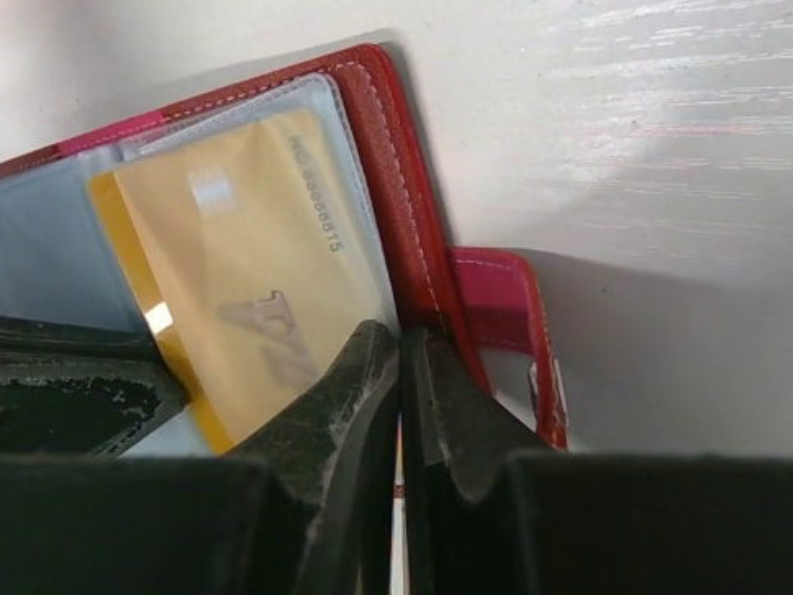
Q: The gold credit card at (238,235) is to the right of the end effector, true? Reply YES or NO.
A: NO
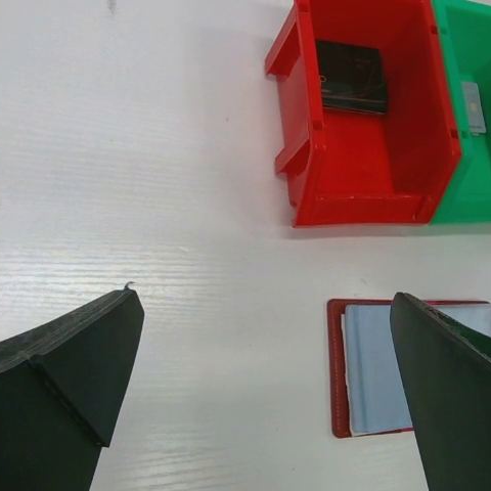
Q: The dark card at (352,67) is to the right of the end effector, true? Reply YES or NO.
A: YES
